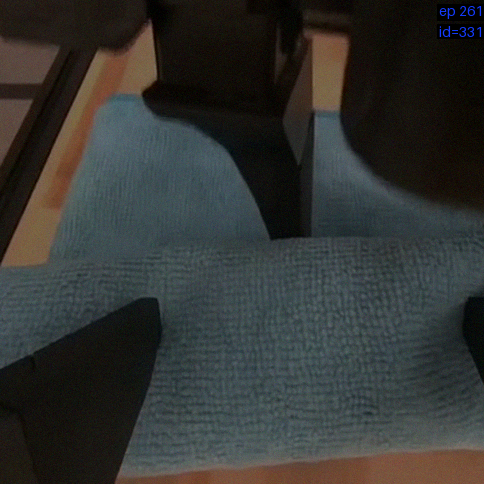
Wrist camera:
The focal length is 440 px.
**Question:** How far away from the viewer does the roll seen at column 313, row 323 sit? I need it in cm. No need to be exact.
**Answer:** 11 cm

